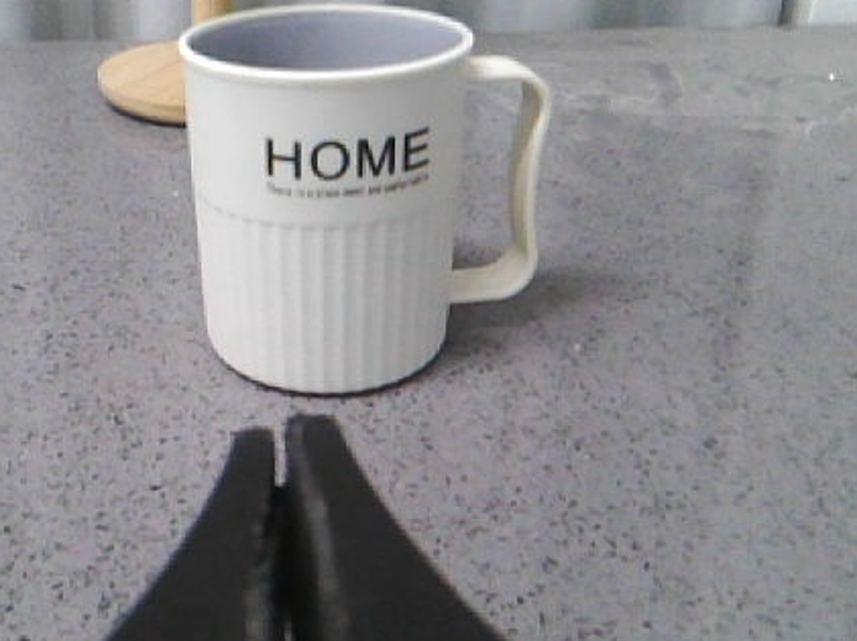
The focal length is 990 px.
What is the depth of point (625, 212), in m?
0.390
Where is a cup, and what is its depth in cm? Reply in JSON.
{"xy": [326, 108], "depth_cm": 23.7}
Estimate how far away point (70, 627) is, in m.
0.205
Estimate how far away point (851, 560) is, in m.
0.218
